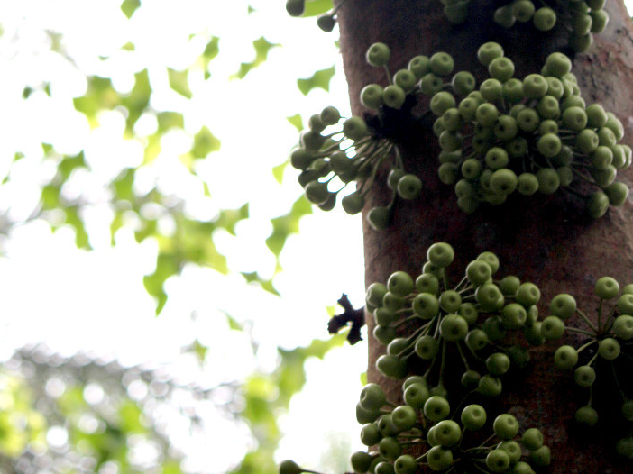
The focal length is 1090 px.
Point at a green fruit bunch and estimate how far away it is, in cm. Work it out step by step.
Location: (528, 138)
Endpoints: (431, 109), (631, 159)
Size in the image = sqrt((631 - 431)**2 + (159 - 109)**2) = 206 px
Real size ~ 18.8 cm
Distance = focal length * real size / size in the image = 1090 * 18.8 / 206 = 99.5 cm
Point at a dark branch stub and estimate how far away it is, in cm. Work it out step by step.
Location: (348, 319)
Endpoints: (343, 293), (353, 345)
Size in the image = sqrt((353 - 343)**2 + (345 - 293)**2) = 53 px
Real size ~ 5.6 cm
Distance = focal length * real size / size in the image = 1090 * 5.6 / 53 = 115.2 cm
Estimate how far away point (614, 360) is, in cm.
94.2
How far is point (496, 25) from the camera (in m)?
1.084
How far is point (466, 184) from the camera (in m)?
1.004
